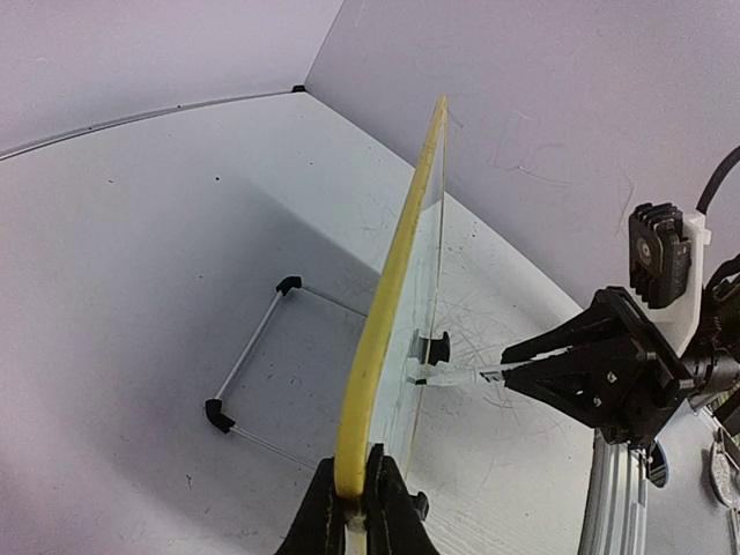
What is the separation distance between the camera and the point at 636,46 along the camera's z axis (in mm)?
439

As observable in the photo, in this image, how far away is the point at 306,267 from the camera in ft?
1.280

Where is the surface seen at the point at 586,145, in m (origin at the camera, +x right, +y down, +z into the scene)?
(0.368, -0.203, 0.547)

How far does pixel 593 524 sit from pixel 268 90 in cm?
82.4

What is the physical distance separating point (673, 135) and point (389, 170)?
48.0 cm

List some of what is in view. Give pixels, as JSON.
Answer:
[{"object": "marker", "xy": [457, 376]}]

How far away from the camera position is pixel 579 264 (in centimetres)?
62.5

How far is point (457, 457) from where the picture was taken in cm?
31.0

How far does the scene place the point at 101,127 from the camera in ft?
1.350

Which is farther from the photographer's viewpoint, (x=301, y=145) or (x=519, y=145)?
(x=519, y=145)

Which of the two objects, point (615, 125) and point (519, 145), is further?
point (519, 145)

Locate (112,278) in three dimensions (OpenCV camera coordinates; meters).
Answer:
(-0.202, 0.006, 0.279)

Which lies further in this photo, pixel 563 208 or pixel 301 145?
pixel 563 208

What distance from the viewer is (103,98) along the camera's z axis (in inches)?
15.56

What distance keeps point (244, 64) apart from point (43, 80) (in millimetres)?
339

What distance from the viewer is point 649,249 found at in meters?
0.166

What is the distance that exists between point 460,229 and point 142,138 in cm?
46.9

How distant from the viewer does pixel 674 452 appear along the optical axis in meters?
0.450
